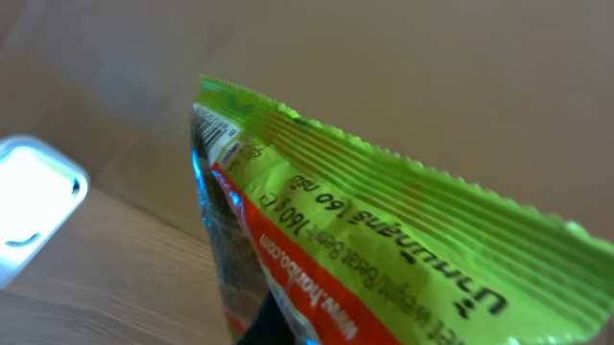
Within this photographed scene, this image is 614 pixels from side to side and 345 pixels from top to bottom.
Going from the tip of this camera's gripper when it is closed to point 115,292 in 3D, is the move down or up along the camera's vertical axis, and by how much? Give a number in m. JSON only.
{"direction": "down", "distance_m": 0.119}

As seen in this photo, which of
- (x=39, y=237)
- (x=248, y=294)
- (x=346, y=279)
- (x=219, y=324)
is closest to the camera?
(x=346, y=279)

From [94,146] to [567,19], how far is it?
571mm

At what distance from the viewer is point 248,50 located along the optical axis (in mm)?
319

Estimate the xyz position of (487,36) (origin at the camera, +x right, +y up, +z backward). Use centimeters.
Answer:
(19.4, 14.2, -32.6)

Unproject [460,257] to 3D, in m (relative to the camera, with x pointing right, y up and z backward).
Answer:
(0.031, -0.017, -0.061)

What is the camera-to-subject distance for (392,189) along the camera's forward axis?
2.99 inches

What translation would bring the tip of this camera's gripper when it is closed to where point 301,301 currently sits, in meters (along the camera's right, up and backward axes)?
(0.000, 0.006, 0.027)

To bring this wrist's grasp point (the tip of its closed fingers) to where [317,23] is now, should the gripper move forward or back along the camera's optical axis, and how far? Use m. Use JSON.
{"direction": "forward", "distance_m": 0.212}

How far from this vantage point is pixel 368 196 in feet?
0.257

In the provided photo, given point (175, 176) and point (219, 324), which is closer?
point (175, 176)

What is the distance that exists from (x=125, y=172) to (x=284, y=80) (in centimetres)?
27.3

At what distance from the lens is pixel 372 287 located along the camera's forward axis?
0.063 meters

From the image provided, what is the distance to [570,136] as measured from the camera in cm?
41.5

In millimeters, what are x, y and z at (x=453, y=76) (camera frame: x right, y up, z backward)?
(170, 109, -354)

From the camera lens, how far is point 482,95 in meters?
0.374

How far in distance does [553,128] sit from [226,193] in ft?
1.545

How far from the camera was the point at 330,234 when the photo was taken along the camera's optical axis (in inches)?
2.93

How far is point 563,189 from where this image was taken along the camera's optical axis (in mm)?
461

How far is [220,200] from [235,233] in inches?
0.52

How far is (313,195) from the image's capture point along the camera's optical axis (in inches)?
3.31

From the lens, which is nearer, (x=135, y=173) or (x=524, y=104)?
(x=524, y=104)

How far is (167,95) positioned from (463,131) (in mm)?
368

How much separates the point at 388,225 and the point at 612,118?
51.3 centimetres

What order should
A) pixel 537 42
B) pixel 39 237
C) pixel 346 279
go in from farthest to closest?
pixel 537 42, pixel 39 237, pixel 346 279

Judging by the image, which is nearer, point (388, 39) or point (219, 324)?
point (388, 39)

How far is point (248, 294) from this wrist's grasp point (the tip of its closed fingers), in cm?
2.4
